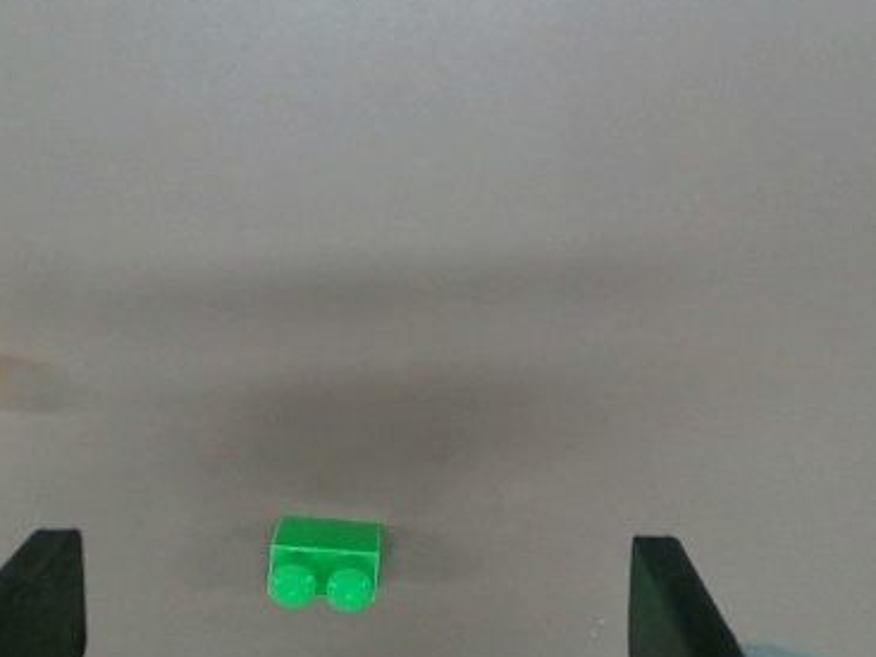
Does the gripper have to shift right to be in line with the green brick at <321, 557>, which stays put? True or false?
False.
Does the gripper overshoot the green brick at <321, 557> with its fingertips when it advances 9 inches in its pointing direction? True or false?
False.
